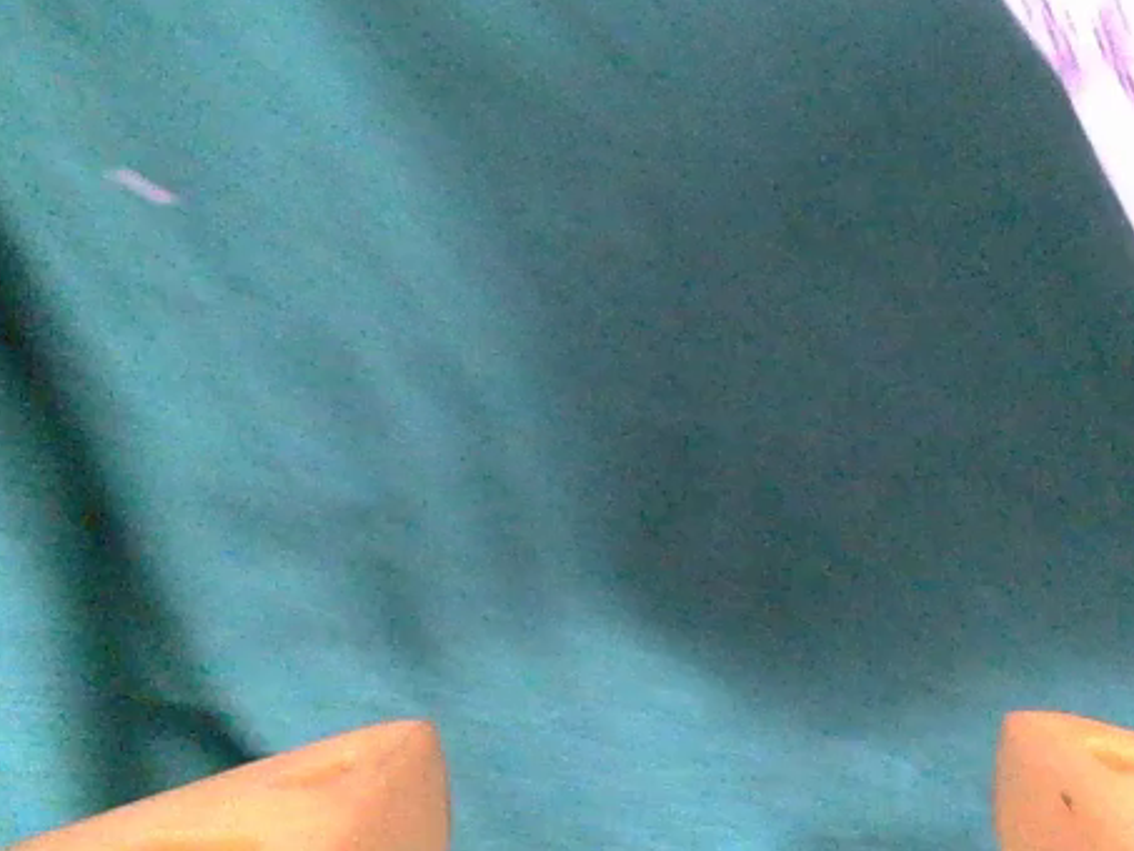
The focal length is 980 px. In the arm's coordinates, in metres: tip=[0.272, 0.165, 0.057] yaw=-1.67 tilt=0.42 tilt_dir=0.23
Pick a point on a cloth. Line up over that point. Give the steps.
Cloth: at (526, 291)
Spot straight below the gripper: (762, 626)
Offset right in the picture: about -0.033 m
Offset up in the picture: about 0.048 m
Picture right, in the arm's axes = (cos(yaw), sin(yaw)) = (cos(-1.67), sin(-1.67)) = (-0.099, -0.995)
Picture up, in the arm's axes = (-sin(yaw), cos(yaw)) = (0.995, -0.099)
Move = offset right * picture right + offset up * picture up = -0.033 * (-0.099, -0.995) + 0.048 * (0.995, -0.099) = (0.051, 0.028) m
New position = tip + move = (0.272, 0.165) + (0.051, 0.028) = (0.323, 0.193) m
Length of the move = sqrt(0.051^2 + 0.028^2) = 0.058 m
Lined up before the move (within 0.02 m)? 0.058 >= 0.02, so no
